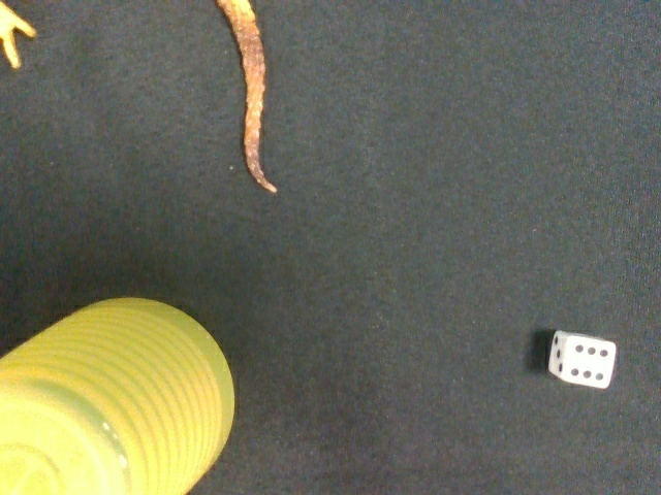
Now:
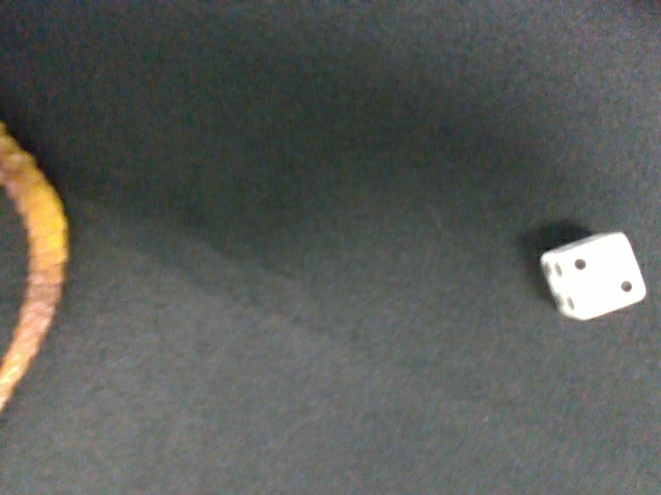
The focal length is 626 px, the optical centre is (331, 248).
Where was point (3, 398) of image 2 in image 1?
[255, 131]
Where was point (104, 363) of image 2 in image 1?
[310, 79]
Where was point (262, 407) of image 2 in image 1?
[427, 60]
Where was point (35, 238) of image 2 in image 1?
[229, 14]
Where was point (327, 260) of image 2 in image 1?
out of view
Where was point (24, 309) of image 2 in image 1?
[242, 66]
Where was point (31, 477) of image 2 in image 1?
[297, 176]
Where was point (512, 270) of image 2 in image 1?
out of view
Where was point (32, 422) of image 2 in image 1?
[281, 139]
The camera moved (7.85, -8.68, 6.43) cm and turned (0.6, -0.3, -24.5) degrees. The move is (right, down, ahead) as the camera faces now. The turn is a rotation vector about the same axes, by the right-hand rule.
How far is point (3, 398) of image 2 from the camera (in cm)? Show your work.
In image 1: (255, 131)
Lens distortion: small
With the camera's turn undone = (255, 131) rotated by (-0.6, 0.3, 24.5) degrees = (312, 117)
Disparity in x = 312 − 3 = 309 px
Pixels from centre = 312 − 331 = -19 px
Depth = (focal length × move right − pixels from centre × move ahead) / disparity = (626 × 7.85 − (-19) × 6.43) / 309 = (4914.1 − (-122.17)) / 309 = 5036.27 / 309 = 16.3 cm
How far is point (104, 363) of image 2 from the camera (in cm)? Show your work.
In image 1: (310, 79)
Lens distortion: small
With the camera's turn undone = (310, 79) rotated by (-0.6, 0.3, 24.5) degrees = (384, 93)
Disparity in x = 384 − 104 = 280 px
Pixels from centre = 384 − 331 = 53 px
Depth = (focal length × move right − pixels from centre × move ahead) / disparity = (626 × 7.85 − 53 × 6.43) / 280 = (4914.1 − 340.79) / 280 = 4573.31 / 280 = 16.3 cm
